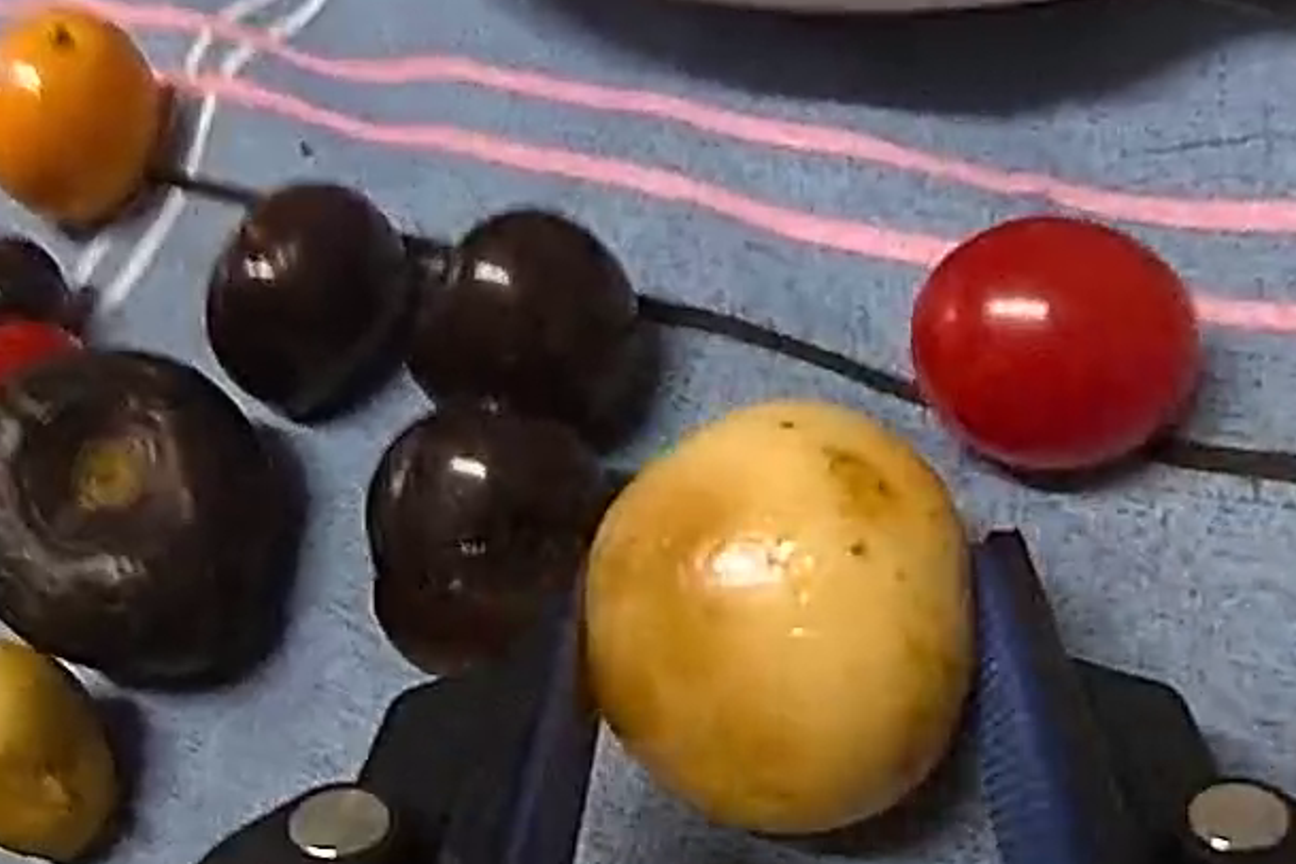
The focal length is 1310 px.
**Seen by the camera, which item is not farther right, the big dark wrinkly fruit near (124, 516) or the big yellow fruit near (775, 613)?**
the big dark wrinkly fruit

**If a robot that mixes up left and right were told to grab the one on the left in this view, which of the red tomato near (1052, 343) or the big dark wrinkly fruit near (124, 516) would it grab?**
the red tomato

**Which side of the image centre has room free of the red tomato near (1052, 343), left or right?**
left

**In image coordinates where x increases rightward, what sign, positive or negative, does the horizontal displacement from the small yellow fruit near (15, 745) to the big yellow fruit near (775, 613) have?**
positive

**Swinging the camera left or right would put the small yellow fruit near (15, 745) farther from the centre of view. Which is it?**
right

